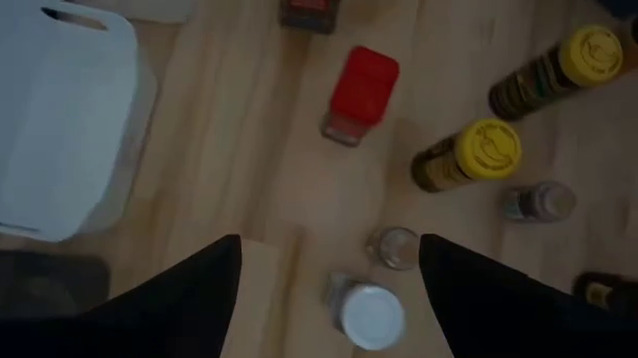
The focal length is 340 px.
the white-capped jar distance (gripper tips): 16.0 centimetres
